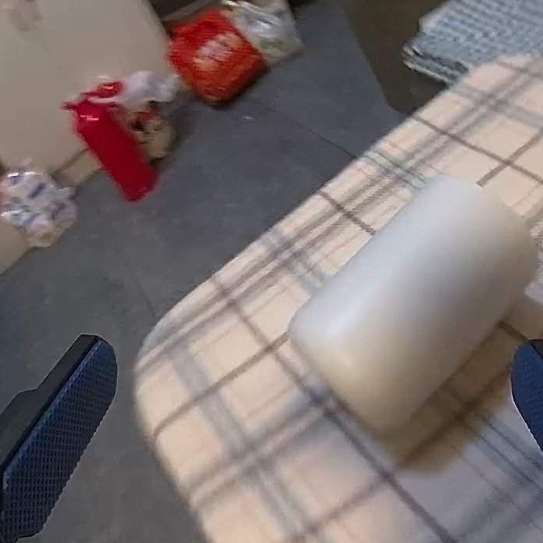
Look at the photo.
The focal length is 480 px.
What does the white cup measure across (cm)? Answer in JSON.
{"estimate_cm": 6.7}
